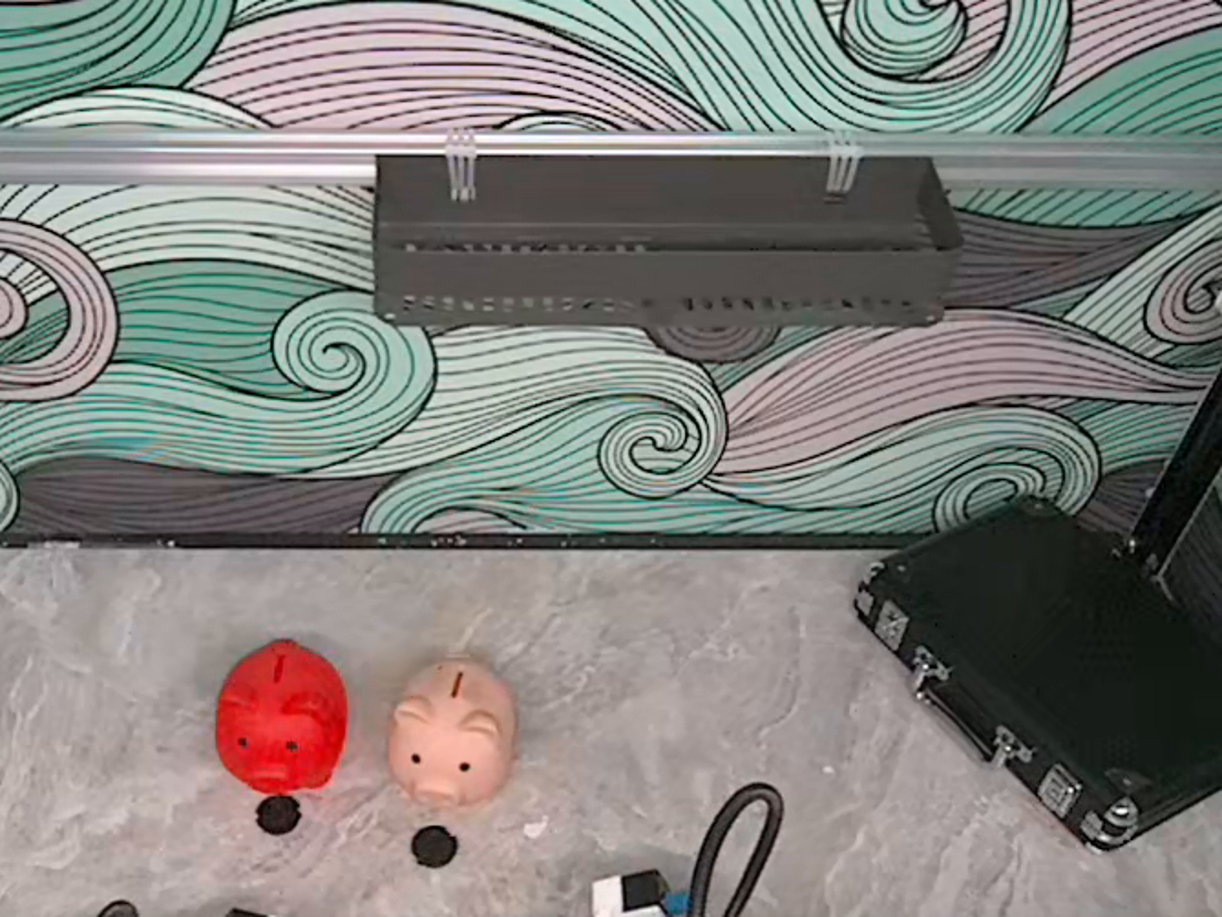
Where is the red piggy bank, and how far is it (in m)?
(282, 715), 0.994 m
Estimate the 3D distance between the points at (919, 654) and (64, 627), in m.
0.737
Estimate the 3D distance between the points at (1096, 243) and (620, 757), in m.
0.553
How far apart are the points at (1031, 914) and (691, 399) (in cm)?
50.9
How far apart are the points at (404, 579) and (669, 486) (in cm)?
26.4
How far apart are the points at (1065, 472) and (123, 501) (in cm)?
87.8
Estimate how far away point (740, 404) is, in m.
1.177
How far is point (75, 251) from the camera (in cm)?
105.6
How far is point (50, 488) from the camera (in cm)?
122.4
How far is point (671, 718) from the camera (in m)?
1.105
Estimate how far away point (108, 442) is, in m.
1.176
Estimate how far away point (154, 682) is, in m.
1.135
